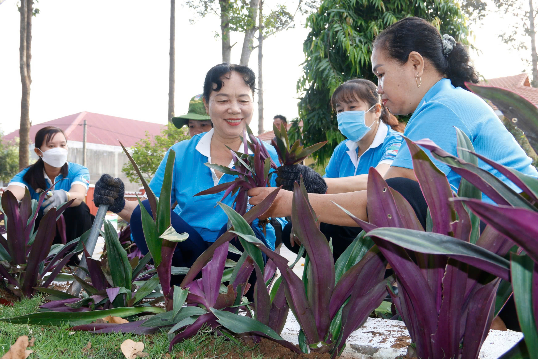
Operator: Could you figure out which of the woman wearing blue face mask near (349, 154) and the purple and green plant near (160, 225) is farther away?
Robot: The woman wearing blue face mask is further.
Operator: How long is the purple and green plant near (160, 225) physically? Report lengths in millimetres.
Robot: About 351 mm, I think.
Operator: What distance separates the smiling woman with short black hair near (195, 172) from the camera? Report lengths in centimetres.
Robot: 182 cm.
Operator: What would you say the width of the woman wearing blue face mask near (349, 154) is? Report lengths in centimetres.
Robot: That'd be about 38 cm.
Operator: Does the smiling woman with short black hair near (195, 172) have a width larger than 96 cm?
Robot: No.
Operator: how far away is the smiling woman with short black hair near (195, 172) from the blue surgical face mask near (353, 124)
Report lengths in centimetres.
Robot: ~61 cm
